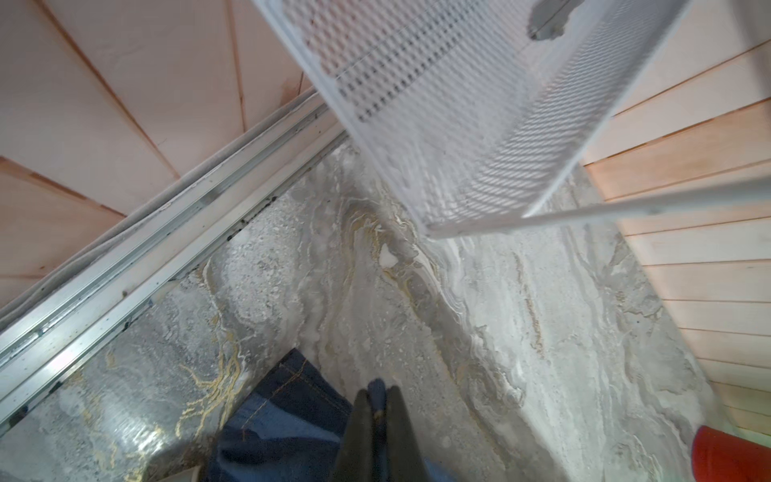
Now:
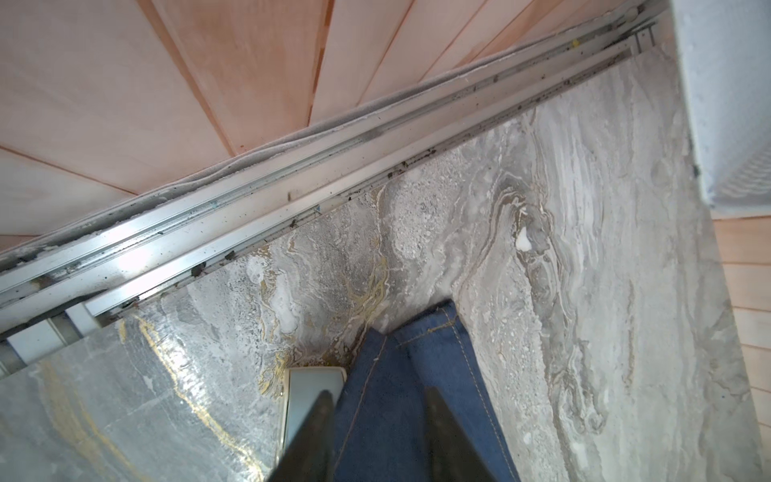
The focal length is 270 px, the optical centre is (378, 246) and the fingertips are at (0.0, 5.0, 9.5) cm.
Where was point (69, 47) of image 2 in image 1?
out of view
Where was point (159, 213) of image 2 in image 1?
out of view
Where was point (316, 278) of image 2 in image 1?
[152, 382]
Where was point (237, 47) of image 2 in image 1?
out of view
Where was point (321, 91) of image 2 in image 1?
[99, 192]
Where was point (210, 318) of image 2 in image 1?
[28, 474]
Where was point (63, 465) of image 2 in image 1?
out of view
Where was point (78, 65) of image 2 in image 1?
out of view
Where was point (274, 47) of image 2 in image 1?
out of view
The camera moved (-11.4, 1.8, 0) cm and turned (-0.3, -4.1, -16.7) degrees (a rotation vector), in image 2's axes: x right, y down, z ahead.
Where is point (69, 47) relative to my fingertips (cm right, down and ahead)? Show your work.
In image 1: out of view, so can't triangulate
Depth by eye ≈ 8.4 cm
Right of the camera ≈ -9.6 cm
Down from the camera ≈ -5.8 cm
Offset = (right, down, depth) - fingertips = (-9.6, -5.8, 8.4) - (0.0, 5.0, 9.5) = (-9.6, -10.8, -1.1) cm
Between the fingers? no
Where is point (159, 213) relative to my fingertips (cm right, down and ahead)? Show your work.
In image 1: out of view, so can't triangulate
Depth by eye ≈ 18.0 cm
Right of the camera = (x - centre x) · depth / focal length = (159 - 378) · 18.0 / 270 = -14.6 cm
Down from the camera = (y - centre y) · depth / focal length = (213 - 246) · 18.0 / 270 = -2.2 cm
Offset = (right, down, depth) - fingertips = (-14.6, -2.2, 18.0) - (0.0, 5.0, 9.5) = (-14.6, -7.2, 8.5) cm
Between the fingers? no
